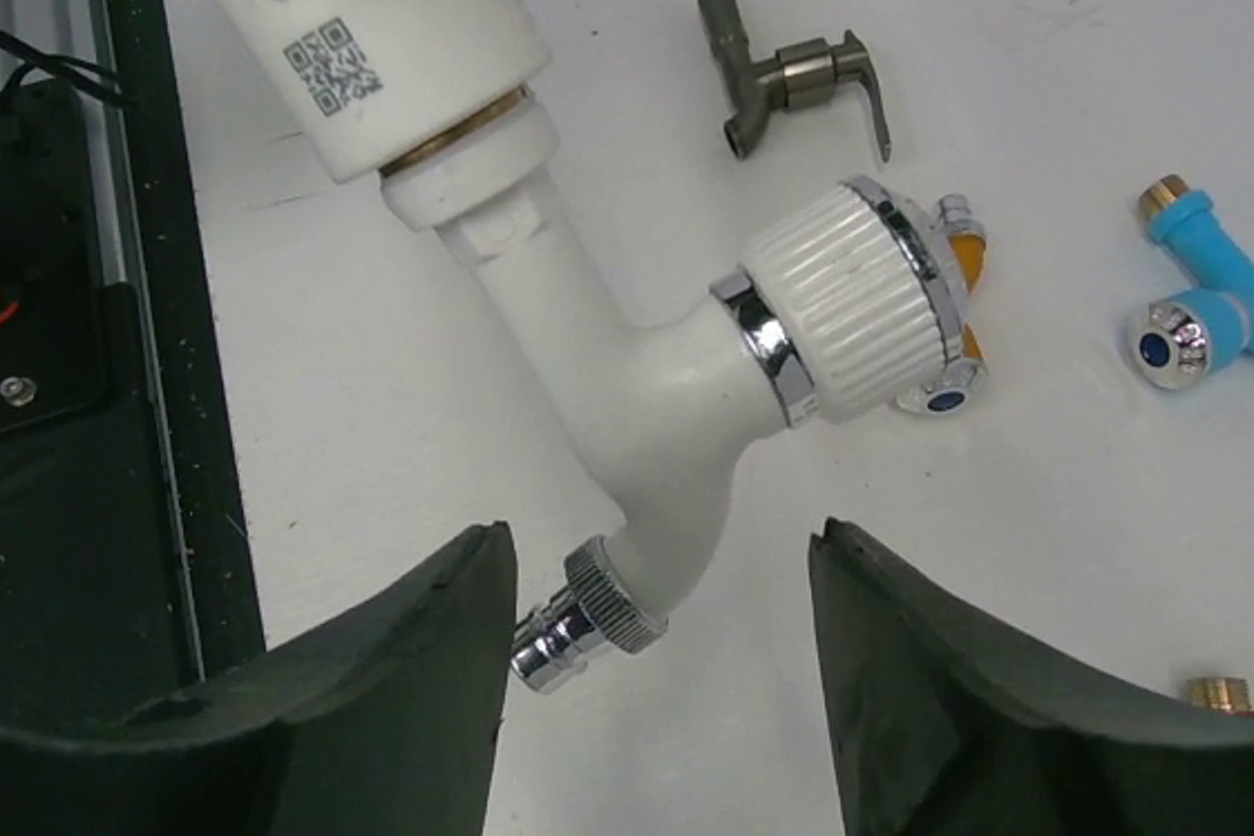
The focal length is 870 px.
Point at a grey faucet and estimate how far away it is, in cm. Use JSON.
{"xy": [805, 72], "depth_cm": 42.1}
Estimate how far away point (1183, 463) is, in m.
0.367
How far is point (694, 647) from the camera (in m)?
0.345
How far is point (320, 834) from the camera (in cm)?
6.8
